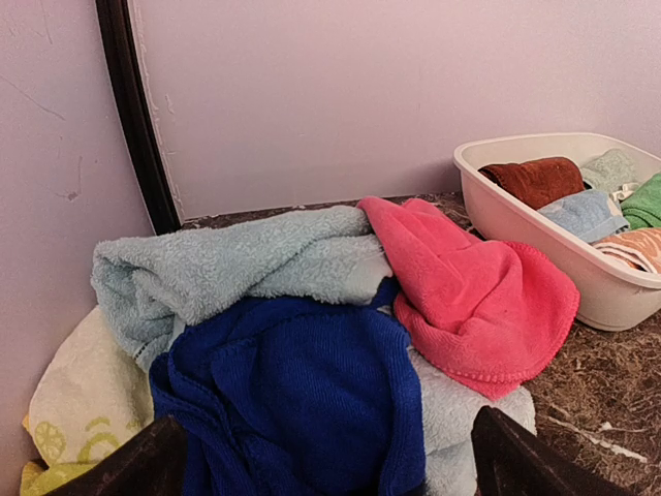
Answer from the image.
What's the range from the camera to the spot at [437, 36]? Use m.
That's 0.363 m.
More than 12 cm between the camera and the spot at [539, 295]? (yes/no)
Yes
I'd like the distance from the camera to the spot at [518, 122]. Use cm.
Somewhere near 42.4 cm.
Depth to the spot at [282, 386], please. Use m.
0.156 m, roughly.
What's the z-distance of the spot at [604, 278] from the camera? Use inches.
That's 7.4 in.
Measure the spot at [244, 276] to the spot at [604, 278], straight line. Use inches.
Best guess: 9.2 in.
